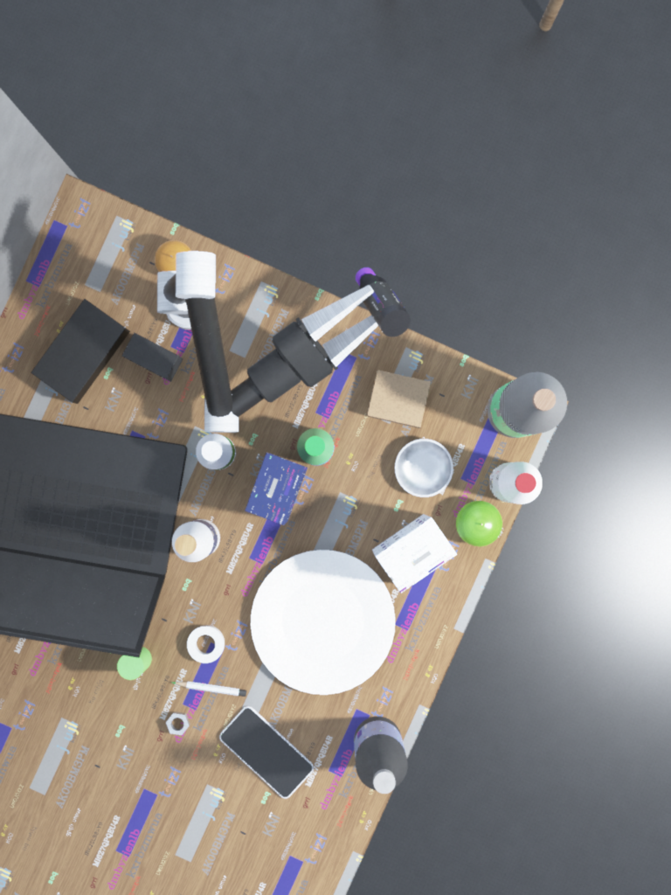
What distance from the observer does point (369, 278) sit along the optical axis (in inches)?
80.90

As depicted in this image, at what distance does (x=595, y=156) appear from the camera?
307.8 cm

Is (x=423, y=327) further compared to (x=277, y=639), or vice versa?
(x=423, y=327)

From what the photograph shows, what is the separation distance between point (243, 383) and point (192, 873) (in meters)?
0.785

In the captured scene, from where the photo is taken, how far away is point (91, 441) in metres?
2.158

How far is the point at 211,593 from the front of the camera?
7.103 ft

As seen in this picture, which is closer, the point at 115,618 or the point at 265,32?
the point at 115,618

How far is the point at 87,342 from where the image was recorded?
6.967 ft

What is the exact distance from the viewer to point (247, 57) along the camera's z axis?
3.083 meters

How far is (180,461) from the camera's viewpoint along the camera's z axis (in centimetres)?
215.7

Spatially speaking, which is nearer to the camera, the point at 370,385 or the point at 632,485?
the point at 370,385

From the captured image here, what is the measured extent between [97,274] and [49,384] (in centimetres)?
19.7

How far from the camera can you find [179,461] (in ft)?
7.078

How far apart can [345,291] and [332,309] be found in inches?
41.22

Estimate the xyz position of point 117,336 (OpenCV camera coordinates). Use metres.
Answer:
(-0.342, -0.175, 2.124)

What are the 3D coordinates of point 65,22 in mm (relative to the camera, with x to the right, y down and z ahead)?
(-614, -968, 3085)

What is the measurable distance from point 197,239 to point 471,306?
1.040 metres
